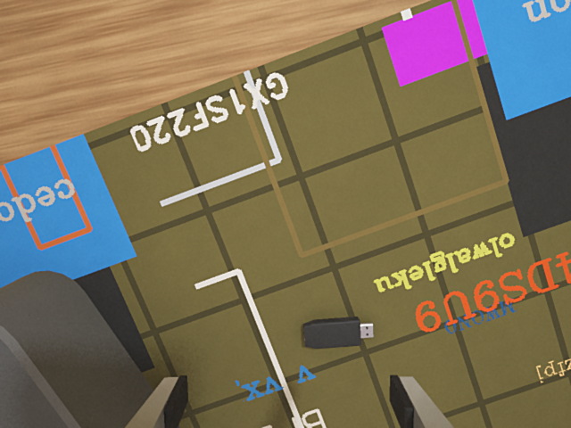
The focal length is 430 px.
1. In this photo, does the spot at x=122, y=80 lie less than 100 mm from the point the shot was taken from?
No
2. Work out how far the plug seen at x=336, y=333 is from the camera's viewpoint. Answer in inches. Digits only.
8.9
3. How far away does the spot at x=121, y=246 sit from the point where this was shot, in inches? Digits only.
8.9
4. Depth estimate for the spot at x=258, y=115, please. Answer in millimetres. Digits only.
215
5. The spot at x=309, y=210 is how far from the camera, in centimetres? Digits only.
22.3
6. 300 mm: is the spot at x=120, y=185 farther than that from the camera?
No
